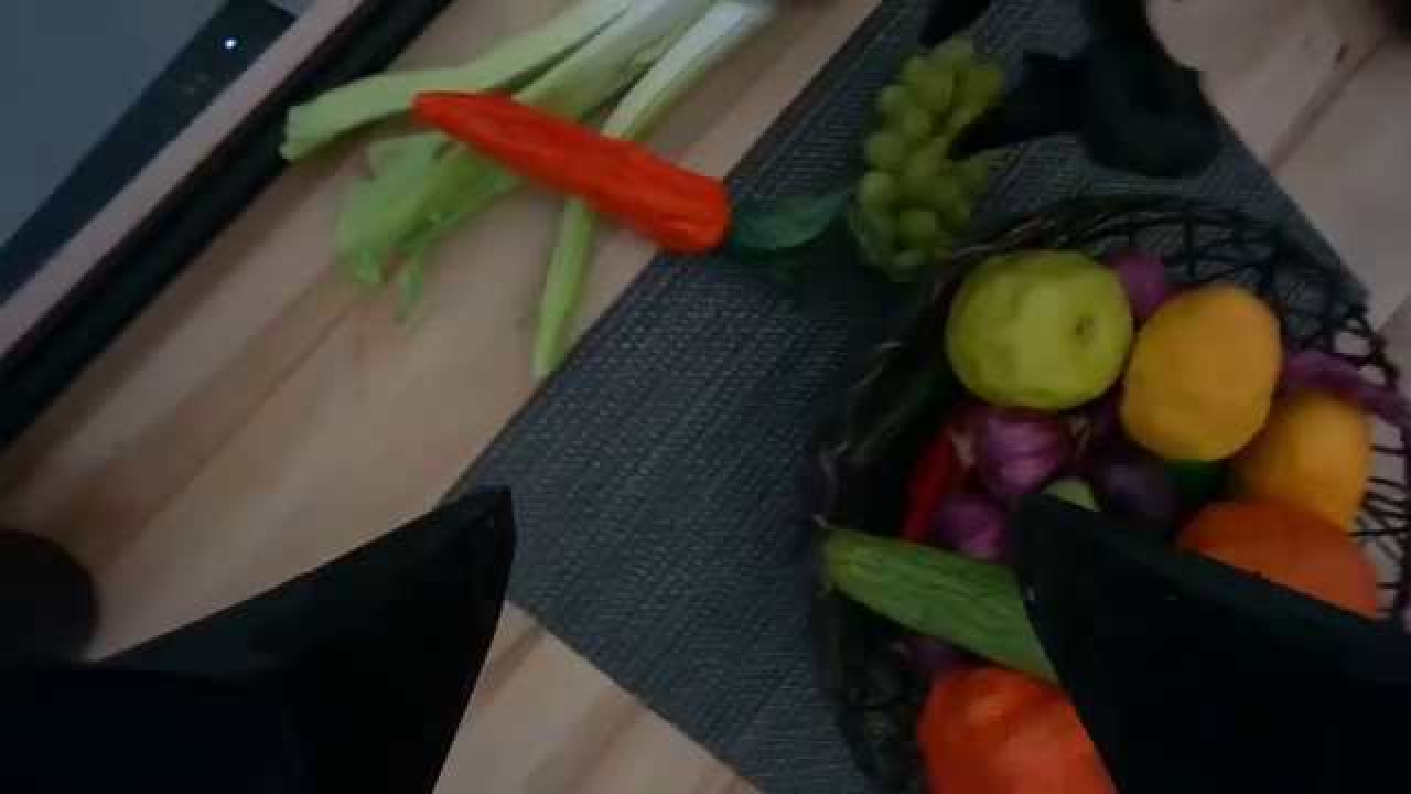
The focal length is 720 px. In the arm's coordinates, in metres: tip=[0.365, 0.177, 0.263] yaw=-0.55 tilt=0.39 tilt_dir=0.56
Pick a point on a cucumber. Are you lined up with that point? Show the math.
Cucumber: at (942, 594)
Spot straight below the gripper: (640, 439)
Offset right in the picture ≈ 0.119 m
Offset up in the picture ≈ -0.063 m
Picture right, in the arm's axes = (cos(yaw), sin(yaw)) = (cos(-0.55), sin(-0.55)) = (0.853, -0.523)
Picture up, in the arm's axes = (-sin(yaw), cos(yaw)) = (0.523, 0.853)
Move = offset right × picture right + offset up × picture up = 0.119 × (0.853, -0.523) + (-0.063) × (0.523, 0.853) = (0.069, -0.116) m
Goal = tip + move = (0.365, 0.177) + (0.069, -0.116) = (0.434, 0.061) m
Length of the move = √(0.069² + (-0.116)²) = 0.135 m
Lined up (within 0.02 m)? 0.135 ≥ 0.02, so no
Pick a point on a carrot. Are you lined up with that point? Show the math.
Carrot: at (640, 188)
Spot straight below the gripper: (640, 439)
Offset right in the picture ≈ -0.003 m
Offset up in the picture ≈ 0.116 m
Picture right, in the arm's axes = (cos(yaw), sin(yaw)) = (cos(-0.55), sin(-0.55)) = (0.853, -0.523)
Picture up, in the arm's axes = (-sin(yaw), cos(yaw)) = (0.523, 0.853)
Move = offset right × picture right + offset up × picture up = -0.003 × (0.853, -0.523) + 0.116 × (0.523, 0.853) = (0.058, 0.101) m
Goal = tip + move = (0.365, 0.177) + (0.058, 0.101) = (0.423, 0.278) m
Length of the move = √(0.058² + 0.101²) = 0.116 m
Lined up (within 0.02 m)? 0.116 ≥ 0.02, so no
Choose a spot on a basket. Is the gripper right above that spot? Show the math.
Basket: at (1222, 245)
Spot straight below the gripper: (640, 439)
Offset right in the picture ≈ 0.273 m
Offset up in the picture ≈ 0.092 m
Picture right, in the arm's axes = (cos(yaw), sin(yaw)) = (cos(-0.55), sin(-0.55)) = (0.853, -0.523)
Picture up, in the arm's axes = (-sin(yaw), cos(yaw)) = (0.523, 0.853)
Move = offset right × picture right + offset up × picture up = 0.273 × (0.853, -0.523) + 0.092 × (0.523, 0.853) = (0.281, -0.064) m
Goal = tip + move = (0.365, 0.177) + (0.281, -0.064) = (0.646, 0.113) m
Length of the move = √(0.281² + (-0.064)²) = 0.288 m
Lined up (within 0.02 m)? 0.288 ≥ 0.02, so no
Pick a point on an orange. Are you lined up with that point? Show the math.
Orange: at (1301, 466)
Spot straight below the gripper: (640, 439)
Offset right in the picture ≈ 0.295 m
Offset up in the picture ≈ -0.013 m
Picture right, in the arm's axes = (cos(yaw), sin(yaw)) = (cos(-0.55), sin(-0.55)) = (0.853, -0.523)
Picture up, in the arm's axes = (-sin(yaw), cos(yaw)) = (0.523, 0.853)
Move = offset right × picture right + offset up × picture up = 0.295 × (0.853, -0.523) + (-0.013) × (0.523, 0.853) = (0.245, -0.165) m
Goal = tip + move = (0.365, 0.177) + (0.245, -0.165) = (0.610, 0.012) m
Length of the move = √(0.245² + (-0.165)²) = 0.295 m
Lined up (within 0.02 m)? 0.295 ≥ 0.02, so no
